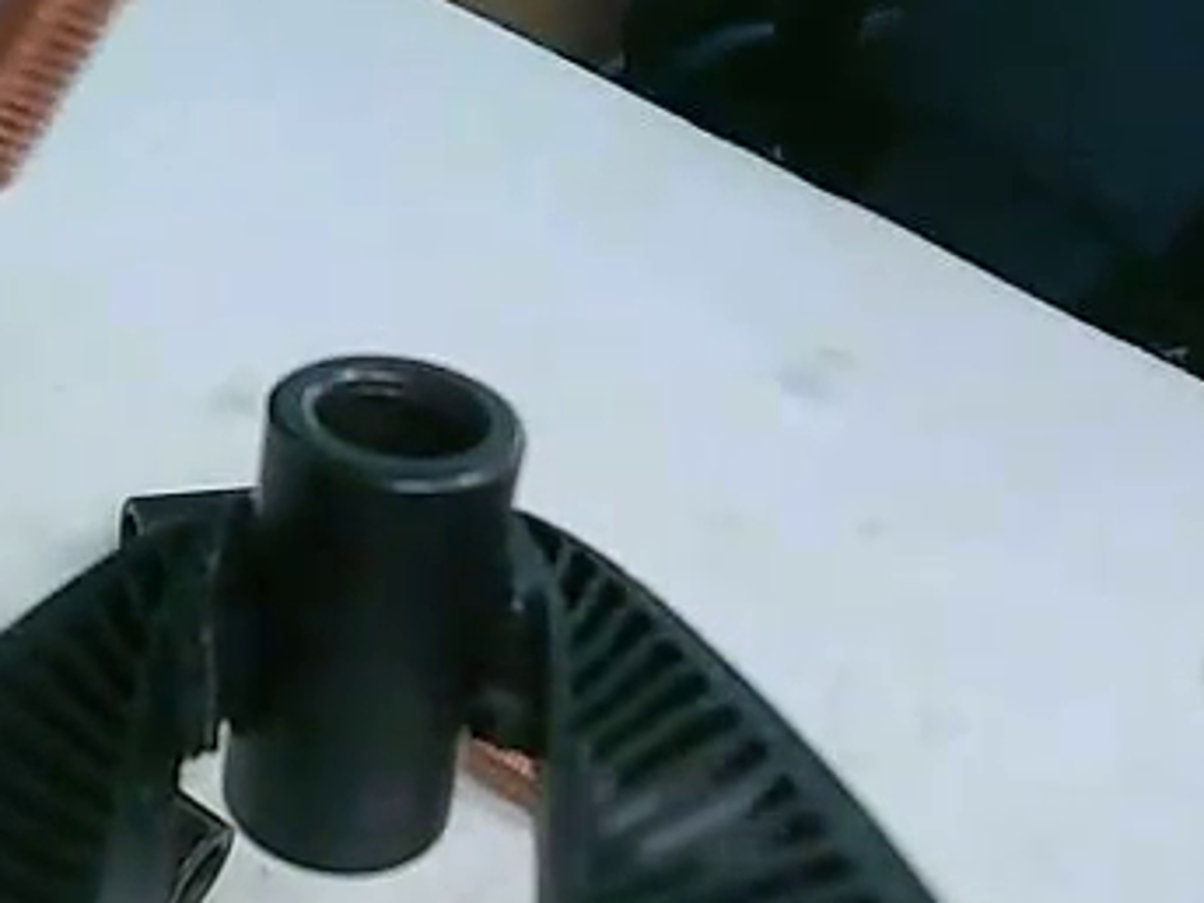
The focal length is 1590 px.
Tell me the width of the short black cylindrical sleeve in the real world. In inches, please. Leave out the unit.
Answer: 0.9
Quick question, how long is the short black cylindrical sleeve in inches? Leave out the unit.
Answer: 1.6
